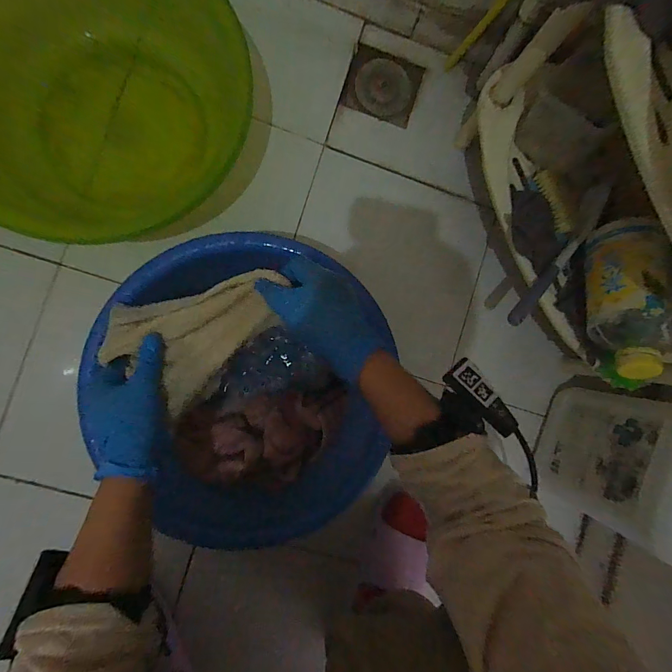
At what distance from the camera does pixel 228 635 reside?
1.658 ft

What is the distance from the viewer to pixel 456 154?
1.899ft

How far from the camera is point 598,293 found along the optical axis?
0.429 m

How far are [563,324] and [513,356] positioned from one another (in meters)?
0.127

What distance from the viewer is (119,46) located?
50.9cm

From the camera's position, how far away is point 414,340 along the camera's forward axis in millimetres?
589

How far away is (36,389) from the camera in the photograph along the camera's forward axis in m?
0.524

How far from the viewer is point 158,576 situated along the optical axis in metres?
0.514

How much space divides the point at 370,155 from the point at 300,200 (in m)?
0.135

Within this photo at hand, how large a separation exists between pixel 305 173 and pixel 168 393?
1.277 feet

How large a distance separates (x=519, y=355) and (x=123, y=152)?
705 mm

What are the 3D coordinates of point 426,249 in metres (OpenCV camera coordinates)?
(0.147, -0.140, 0.580)

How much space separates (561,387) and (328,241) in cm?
44.8

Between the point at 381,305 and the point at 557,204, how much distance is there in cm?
28.0

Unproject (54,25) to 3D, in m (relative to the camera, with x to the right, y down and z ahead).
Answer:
(-0.380, -0.420, 0.482)

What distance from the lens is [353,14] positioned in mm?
551

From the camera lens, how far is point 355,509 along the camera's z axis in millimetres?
551

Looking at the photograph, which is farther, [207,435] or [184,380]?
[207,435]

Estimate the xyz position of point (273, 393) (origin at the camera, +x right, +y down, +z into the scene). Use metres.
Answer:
(-0.087, 0.081, 0.497)

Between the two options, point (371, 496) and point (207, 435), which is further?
point (371, 496)

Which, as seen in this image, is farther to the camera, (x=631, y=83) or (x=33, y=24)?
(x=33, y=24)
